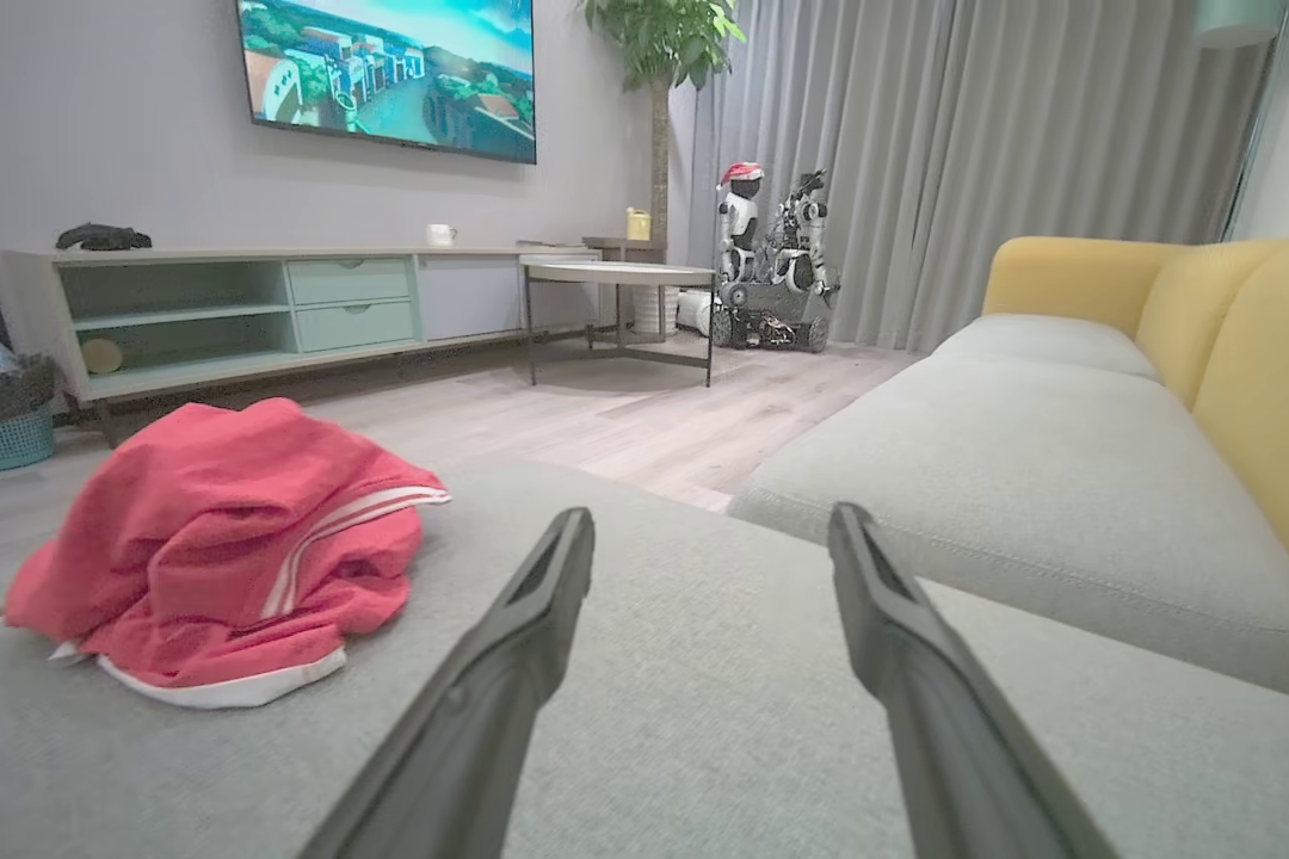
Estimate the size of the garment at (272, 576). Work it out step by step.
Physical size ≈ 16.1 cm
Edges: (86, 484), (377, 629)
Apparent size = √((377 - 86)² + (629 - 484)²) = 325 px
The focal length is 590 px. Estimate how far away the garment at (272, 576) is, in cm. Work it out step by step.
Depth = focal length × physical size / apparent size = 590 × 16.1 / 325 = 29.2 cm
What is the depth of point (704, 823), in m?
0.22
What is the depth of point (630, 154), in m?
3.42
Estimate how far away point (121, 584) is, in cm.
29.8
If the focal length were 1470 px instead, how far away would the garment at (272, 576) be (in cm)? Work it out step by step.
Depth = focal length × physical size / apparent size = 1470 × 16.1 / 325 = 72.8 cm
